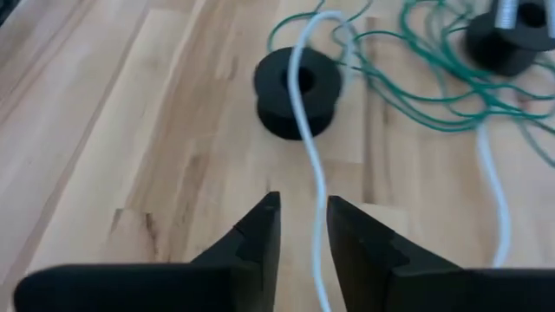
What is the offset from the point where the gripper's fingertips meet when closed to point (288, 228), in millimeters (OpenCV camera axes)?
(-4, 31, 88)

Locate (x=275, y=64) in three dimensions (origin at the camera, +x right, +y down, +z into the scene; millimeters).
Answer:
(-3, -71, 215)

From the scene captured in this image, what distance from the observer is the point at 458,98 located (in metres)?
0.241

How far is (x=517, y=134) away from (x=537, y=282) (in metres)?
0.253

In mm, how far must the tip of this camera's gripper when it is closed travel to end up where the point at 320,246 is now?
95

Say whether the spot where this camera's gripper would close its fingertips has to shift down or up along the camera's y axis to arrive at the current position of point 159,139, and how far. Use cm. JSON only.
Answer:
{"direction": "up", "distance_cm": 3.3}

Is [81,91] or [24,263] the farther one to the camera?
[81,91]

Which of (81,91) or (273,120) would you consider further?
(81,91)

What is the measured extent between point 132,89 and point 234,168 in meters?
0.122

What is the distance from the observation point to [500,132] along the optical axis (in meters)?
0.229

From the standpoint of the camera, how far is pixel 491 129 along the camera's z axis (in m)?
0.230

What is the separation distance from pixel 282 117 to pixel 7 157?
0.722ft

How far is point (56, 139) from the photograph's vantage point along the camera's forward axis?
0.745ft

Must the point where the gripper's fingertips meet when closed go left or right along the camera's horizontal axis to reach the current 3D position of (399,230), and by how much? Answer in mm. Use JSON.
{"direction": "right", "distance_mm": 74}

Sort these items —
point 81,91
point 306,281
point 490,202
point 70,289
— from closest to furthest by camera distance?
1. point 70,289
2. point 306,281
3. point 490,202
4. point 81,91

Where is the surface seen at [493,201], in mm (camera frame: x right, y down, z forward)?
(158, 33, 205)

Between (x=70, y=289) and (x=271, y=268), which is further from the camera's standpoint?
(x=271, y=268)

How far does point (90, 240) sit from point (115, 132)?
8.7 centimetres

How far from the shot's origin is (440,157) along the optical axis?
219mm

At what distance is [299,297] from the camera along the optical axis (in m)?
0.179

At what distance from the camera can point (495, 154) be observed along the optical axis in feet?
0.723

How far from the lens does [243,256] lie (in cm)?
6.0

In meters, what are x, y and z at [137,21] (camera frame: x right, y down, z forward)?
(-0.144, -0.138, 0.283)

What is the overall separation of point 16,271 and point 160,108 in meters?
0.149

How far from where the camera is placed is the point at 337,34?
0.274 meters

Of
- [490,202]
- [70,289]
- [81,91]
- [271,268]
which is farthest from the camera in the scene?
[81,91]

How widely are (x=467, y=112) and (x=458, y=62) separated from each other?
0.050m
